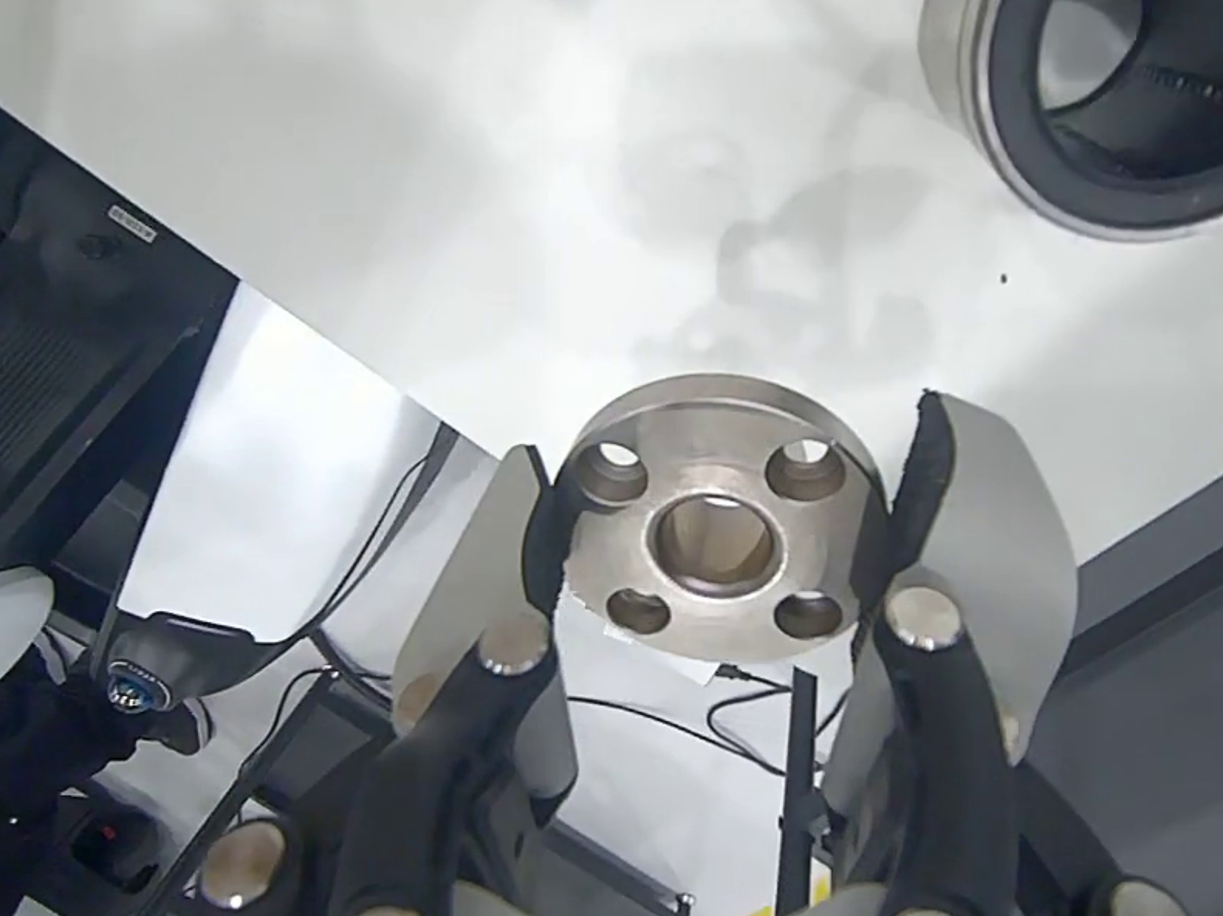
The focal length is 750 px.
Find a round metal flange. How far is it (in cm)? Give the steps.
Location: (725, 500)
Edge pixels: (578, 518), (883, 518)
Span in pixels = 883 − 578 = 305 px
Physical span ≈ 4.7 cm
Depth = focal length × physical span / span in pixels = 750 × 4.7 / 305 = 11.6 cm
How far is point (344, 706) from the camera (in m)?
1.142
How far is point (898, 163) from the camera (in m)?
0.166
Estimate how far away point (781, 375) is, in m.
0.200
